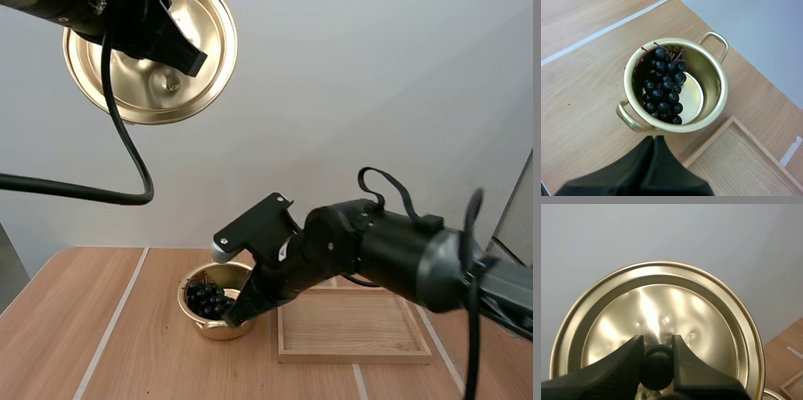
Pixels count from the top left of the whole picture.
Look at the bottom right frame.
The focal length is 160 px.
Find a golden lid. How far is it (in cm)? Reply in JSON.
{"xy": [704, 322], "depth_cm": 14.0}
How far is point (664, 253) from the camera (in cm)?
36.1
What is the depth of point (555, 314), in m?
0.339
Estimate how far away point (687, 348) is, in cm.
9.5
